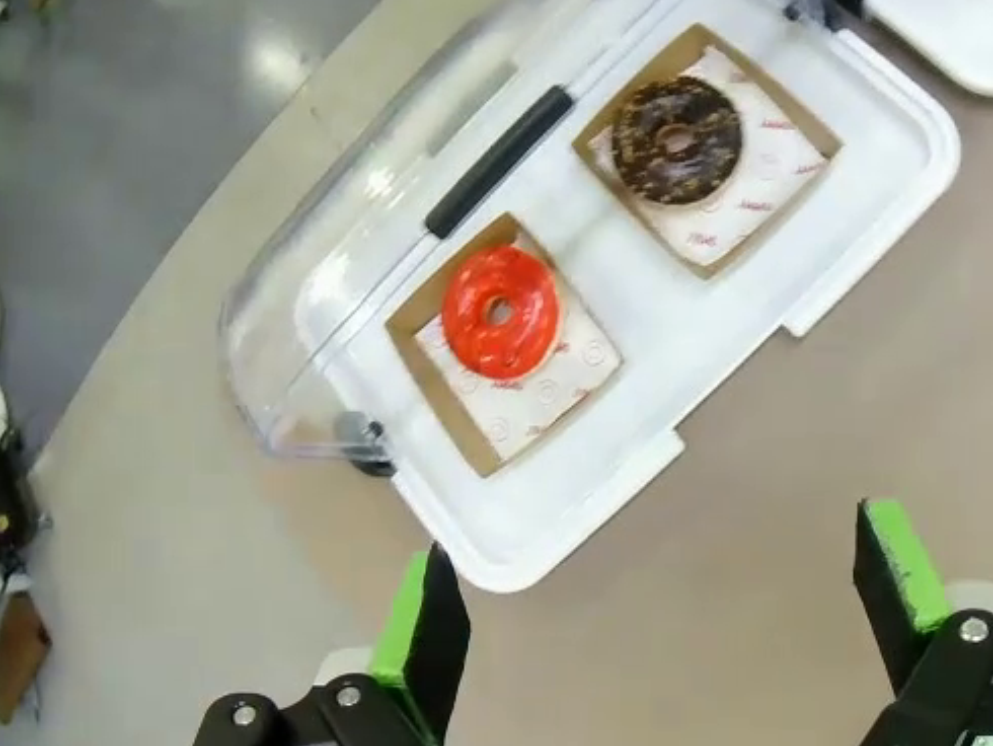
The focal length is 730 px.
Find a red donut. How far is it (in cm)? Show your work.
Location: (499, 299)
Opposite edges: (500, 248), (500, 378)
Apparent size = 378 - 248 = 130 px
True size ≈ 9.0 cm
Depth = focal length × true size / apparent size = 730 × 9.0 / 130 = 50.5 cm
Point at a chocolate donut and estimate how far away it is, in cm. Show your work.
Location: (675, 144)
Opposite edges: (613, 140), (740, 140)
Apparent size = 740 - 613 = 127 px
True size ≈ 8.6 cm
Depth = focal length × true size / apparent size = 730 × 8.6 / 127 = 49.4 cm
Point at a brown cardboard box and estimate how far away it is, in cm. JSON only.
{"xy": [690, 45], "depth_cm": 49.5}
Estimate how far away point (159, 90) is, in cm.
200.4
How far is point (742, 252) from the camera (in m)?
0.49
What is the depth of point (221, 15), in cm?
195.9
